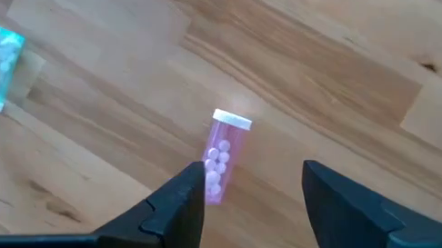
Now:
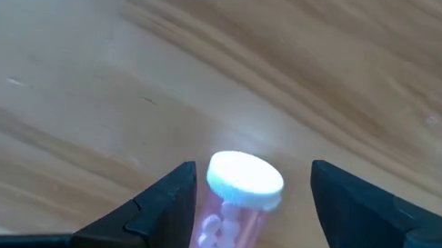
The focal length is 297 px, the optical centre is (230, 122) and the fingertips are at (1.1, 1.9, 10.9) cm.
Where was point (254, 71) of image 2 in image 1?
[241, 72]
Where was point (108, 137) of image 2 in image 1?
[164, 102]
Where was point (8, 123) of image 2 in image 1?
[114, 92]
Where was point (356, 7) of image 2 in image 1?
[289, 45]
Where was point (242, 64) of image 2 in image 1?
[235, 69]
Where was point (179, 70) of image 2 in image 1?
[204, 70]
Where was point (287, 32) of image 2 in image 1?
[258, 55]
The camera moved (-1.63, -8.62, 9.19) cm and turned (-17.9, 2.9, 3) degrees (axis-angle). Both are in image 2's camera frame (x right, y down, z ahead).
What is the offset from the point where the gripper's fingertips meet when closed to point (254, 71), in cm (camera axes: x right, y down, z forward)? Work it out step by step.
Match in image 1: (241, 72)
Lens distortion: small
With the camera's turn undone = (241, 72) rotated by (17.9, -2.9, -3) degrees = (221, -32)
Parallax in y = -32 − 71 = -103 px
Pixels from centre = -32 − 122 = -154 px
Depth = (focal length × move down − pixels from centre × move ahead) ÷ parallax = (297 × (-8.62) − (-154) × 9.19) ÷ (-103) = (-2560.14 − (-1415.26)) ÷ (-103) = -1144.88 ÷ (-103) = 11.1 cm
Right of the camera = (x − centre x) × depth ÷ focal length = (254 − 230) × 11.1 ÷ 297 = 0.9 cm
Down from the camera = (y − centre y) × depth ÷ focal length = (71 − 122) × 11.1 ÷ 297 = -1.9 cm
Offset = (right, down, depth) − fingertips = (0.9, -1.9, 11.1) − (1.1, 1.9, 10.9) = (-0.2, -3.8, 0.2) cm
Between the fingers? no
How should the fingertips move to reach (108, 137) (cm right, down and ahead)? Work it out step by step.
Match in image 1: (164, 102)
Lens distortion: small
With the camera's turn undone = (164, 102) rotated by (17.9, -2.9, -3) degrees = (139, 7)
Parallax in y = 7 − 137 = -130 px
Pixels from centre = 7 − 122 = -115 px
Depth = (focal length × move down − pixels from centre × move ahead) ÷ parallax = (297 × (-8.62) − (-115) × 9.19) ÷ (-130) = (-2560.14 − (-1056.85)) ÷ (-130) = -1503.29 ÷ (-130) = 11.6 cm
Right of the camera = (x − centre x) × depth ÷ focal length = (108 − 230) × 11.6 ÷ 297 = -4.8 cm
Down from the camera = (y − centre y) × depth ÷ focal length = (137 − 122) × 11.6 ÷ 297 = 0.6 cm
Offset = (right, down, depth) − fingertips = (-4.8, 0.6, 11.6) − (1.1, 1.9, 10.9) = (-5.9, -1.3, 0.7) cm
Between the fingers? no
